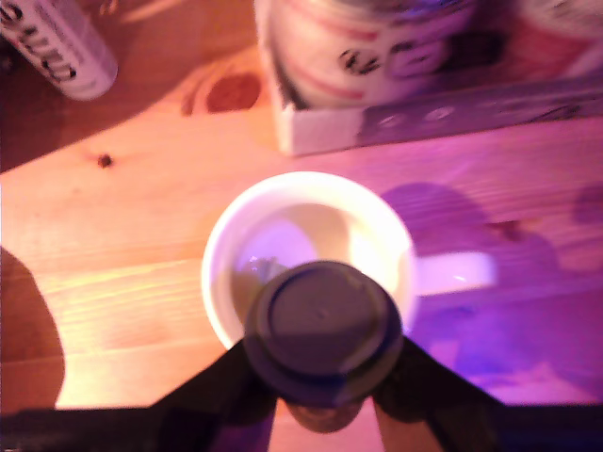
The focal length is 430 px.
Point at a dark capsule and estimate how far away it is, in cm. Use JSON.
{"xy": [324, 332], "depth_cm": 8.1}
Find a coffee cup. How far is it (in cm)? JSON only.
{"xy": [301, 226], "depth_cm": 20.7}
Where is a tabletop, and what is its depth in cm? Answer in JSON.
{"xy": [141, 246], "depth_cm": 25.7}
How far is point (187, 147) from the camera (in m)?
0.272
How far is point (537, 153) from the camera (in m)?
0.266
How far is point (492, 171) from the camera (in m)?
0.264
